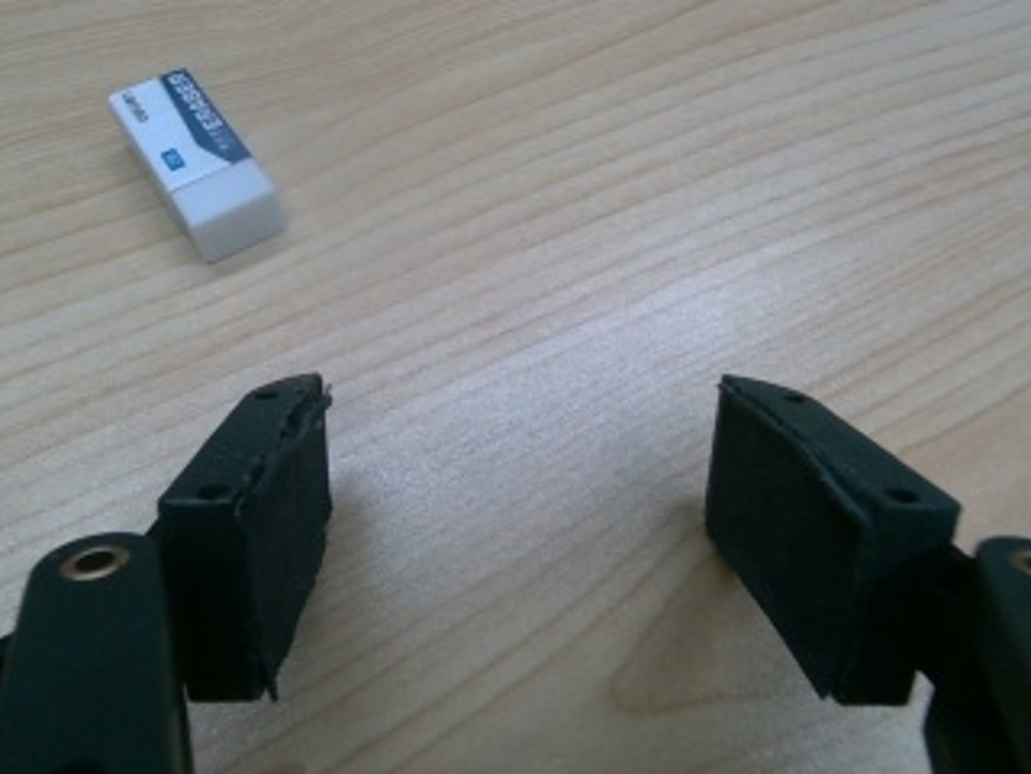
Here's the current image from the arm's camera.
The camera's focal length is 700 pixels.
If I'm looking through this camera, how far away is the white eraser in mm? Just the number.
127
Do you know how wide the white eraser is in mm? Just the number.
18
